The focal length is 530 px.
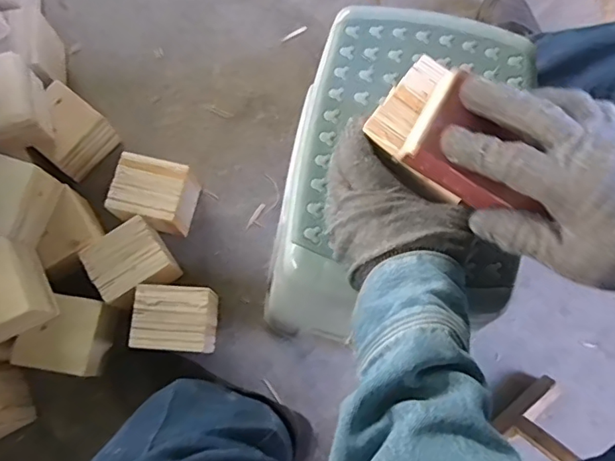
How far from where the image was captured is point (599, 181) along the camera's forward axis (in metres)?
0.31

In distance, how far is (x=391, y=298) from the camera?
0.36 metres

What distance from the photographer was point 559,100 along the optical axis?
1.156ft

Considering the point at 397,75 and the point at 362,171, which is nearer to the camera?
the point at 362,171

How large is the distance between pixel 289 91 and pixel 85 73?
1.080 feet

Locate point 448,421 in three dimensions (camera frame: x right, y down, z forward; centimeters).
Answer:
(7.8, 10.6, 29.1)

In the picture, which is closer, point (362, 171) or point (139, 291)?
point (362, 171)

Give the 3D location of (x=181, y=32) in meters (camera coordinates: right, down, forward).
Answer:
(-0.210, -0.329, 0.877)

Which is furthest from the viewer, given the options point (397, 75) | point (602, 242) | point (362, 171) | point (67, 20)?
point (67, 20)

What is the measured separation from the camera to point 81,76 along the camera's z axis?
0.85 metres

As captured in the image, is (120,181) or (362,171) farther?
(120,181)

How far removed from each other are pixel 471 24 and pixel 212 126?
0.43m

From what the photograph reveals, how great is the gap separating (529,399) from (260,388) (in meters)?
0.36

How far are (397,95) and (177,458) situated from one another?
300 mm

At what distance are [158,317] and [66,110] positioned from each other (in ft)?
1.10

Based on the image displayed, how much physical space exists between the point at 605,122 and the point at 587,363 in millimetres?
524

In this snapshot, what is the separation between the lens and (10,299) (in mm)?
603

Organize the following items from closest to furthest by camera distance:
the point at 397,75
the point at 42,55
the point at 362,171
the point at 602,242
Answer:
the point at 602,242 → the point at 362,171 → the point at 397,75 → the point at 42,55

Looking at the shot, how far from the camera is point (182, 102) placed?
2.722 ft

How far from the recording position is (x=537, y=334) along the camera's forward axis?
2.466ft

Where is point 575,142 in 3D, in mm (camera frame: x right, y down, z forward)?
(164, -54, 322)

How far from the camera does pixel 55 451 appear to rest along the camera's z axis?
714mm

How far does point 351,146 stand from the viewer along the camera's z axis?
40.8 centimetres
